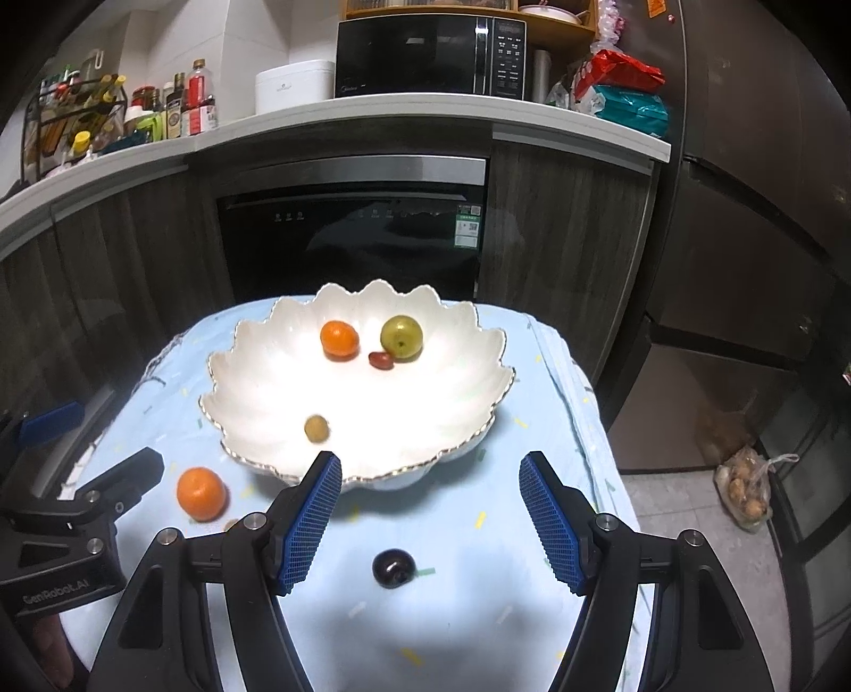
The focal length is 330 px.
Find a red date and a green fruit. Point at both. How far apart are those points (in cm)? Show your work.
Red date: pixel (379, 359), depth ≈ 35.4 cm
Green fruit: pixel (400, 332), depth ≈ 34.9 cm
Gap across the image ≈ 3.6 cm
Depth gap = 35.4 − 34.9 = 0.5 cm
Straight-line distance = √(gap across the image² + depth gap²) = √(3.6² + 0.5²) = 3.6 cm
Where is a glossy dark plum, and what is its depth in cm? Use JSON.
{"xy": [394, 568], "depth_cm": 17.9}
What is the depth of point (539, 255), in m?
0.581
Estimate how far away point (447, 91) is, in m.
0.540
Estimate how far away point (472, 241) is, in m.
0.584
